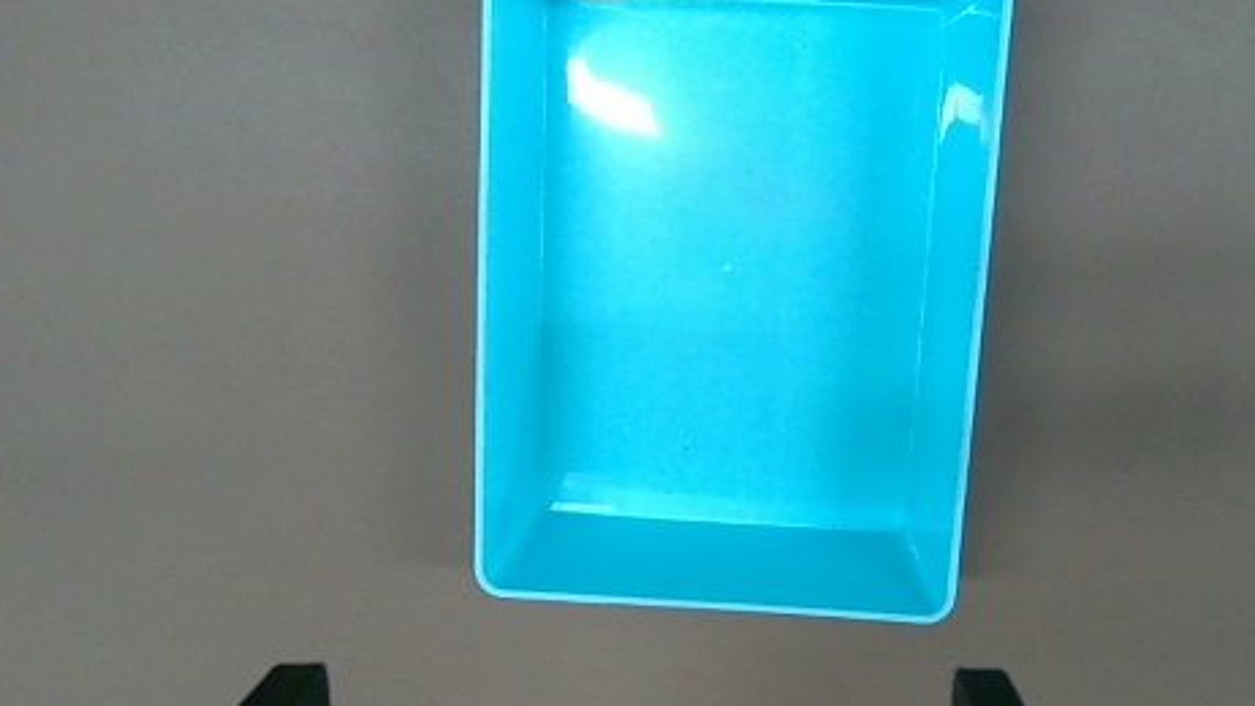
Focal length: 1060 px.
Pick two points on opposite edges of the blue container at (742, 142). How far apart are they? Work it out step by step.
True size: about 24.6 cm
Edge pixels: (478, 269), (985, 289)
Apparent size = sqrt((985 - 478)^2 + (289 - 269)^2) = 507 px
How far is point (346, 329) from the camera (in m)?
0.61
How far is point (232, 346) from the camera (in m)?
0.61
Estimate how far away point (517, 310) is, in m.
0.56
